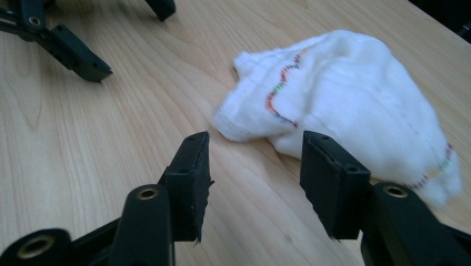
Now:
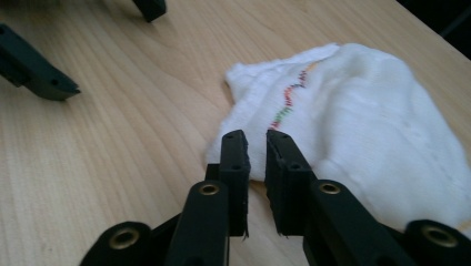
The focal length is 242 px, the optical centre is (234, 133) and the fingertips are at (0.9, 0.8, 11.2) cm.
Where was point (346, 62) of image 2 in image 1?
[333, 45]
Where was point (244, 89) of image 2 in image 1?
[248, 71]
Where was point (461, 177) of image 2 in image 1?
[428, 132]
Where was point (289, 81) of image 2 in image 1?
[285, 63]
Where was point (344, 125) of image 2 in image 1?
[325, 90]
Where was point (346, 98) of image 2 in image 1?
[329, 71]
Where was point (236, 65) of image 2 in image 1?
[241, 54]
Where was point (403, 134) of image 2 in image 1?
[376, 97]
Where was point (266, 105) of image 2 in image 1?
[264, 82]
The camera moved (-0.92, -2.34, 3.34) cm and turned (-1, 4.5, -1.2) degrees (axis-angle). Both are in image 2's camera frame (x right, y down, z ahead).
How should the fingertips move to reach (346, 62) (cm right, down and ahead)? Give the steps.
In image 1: (333, 45)
Lens distortion: small
Corrected for the turn = (333, 45) rotated by (1, -4.5, 1.2) degrees = (314, 45)
Parallax in x = 314 − 346 = -32 px
Pixels from centre = 314 − 234 = 80 px
Depth = (focal length × move right − pixels from centre × move ahead) / parallax = (242 × (-0.92) − 80 × 3.34) / (-32) = (-222.64 − 267.2) / (-32) = -489.84 / (-32) = 15.3 cm
Right of the camera = (x − centre x) × depth / focal length = (346 − 234) × 15.3 / 242 = 7.1 cm
Down from the camera = (y − centre y) × depth / focal length = (62 − 133) × 15.3 / 242 = -4.5 cm
From the fingertips = (right, down, depth) − fingertips = (7.1, -4.5, 15.3) − (0.9, 0.8, 11.2) = (6.2, -5.3, 4.1) cm
Between the fingers? no
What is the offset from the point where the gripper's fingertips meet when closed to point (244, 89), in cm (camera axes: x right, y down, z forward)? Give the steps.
In image 1: (248, 71)
Lens distortion: small
Corrected for the turn = (248, 71) rotated by (1, -4.5, 1.2) degrees = (230, 67)
Parallax in y = 67 − 89 = -22 px
Pixels from centre = 67 − 133 = -66 px
Depth = (focal length × move down − pixels from centre × move ahead) / parallax = (242 × (-2.34) − (-66) × 3.34) / (-22) = (-566.28 − (-220.44)) / (-22) = -345.84 / (-22) = 15.7 cm
Right of the camera = (x − centre x) × depth / focal length = (244 − 234) × 15.7 / 242 = 0.6 cm
Down from the camera = (y − centre y) × depth / focal length = (89 − 133) × 15.7 / 242 = -2.9 cm
From the fingertips = (right, down, depth) − fingertips = (0.6, -2.9, 15.7) − (0.9, 0.8, 11.2) = (-0.3, -3.7, 4.5) cm
Between the fingers? no
